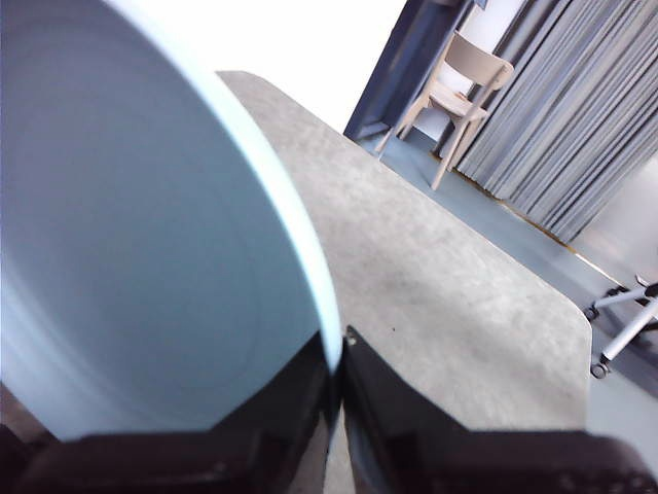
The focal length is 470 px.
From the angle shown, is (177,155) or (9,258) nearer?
(177,155)

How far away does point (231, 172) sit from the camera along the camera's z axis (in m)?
0.127

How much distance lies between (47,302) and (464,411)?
41.2cm

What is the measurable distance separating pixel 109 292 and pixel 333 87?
3.964 ft

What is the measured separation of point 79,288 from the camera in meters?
0.181

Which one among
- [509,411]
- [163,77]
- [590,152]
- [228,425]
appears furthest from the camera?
[590,152]

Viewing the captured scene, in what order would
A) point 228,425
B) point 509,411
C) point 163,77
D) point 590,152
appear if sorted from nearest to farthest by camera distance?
point 228,425 < point 163,77 < point 509,411 < point 590,152

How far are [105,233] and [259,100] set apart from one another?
734 millimetres

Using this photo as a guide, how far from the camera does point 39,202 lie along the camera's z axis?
0.542 feet

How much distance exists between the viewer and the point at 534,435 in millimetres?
57

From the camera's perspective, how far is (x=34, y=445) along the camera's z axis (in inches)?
10.68

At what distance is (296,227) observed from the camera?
99mm

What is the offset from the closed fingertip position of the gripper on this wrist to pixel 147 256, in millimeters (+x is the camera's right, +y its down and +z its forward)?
(-63, -24, 24)

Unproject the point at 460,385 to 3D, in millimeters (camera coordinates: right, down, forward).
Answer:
(135, 151, 513)

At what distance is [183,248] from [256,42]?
0.848 metres

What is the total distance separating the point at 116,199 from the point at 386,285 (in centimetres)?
46.5

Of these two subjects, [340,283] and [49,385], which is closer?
[49,385]

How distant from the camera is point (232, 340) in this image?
0.156 meters

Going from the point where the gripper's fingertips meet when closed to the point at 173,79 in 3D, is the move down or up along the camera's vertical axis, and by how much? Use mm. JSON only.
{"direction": "up", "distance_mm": 71}

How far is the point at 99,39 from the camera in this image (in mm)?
125

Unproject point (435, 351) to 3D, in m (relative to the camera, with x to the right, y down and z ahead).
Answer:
(0.113, 0.119, 0.537)

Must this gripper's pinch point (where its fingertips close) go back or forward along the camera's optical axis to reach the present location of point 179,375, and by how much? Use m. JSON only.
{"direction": "forward", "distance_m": 0.046}

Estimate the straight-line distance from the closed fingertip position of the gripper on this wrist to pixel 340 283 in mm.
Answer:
421

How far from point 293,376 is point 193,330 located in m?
0.076

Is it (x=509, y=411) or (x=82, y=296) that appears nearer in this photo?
(x=82, y=296)

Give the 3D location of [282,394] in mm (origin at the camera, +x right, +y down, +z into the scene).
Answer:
(-11, 29, 92)

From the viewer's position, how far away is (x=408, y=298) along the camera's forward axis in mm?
592
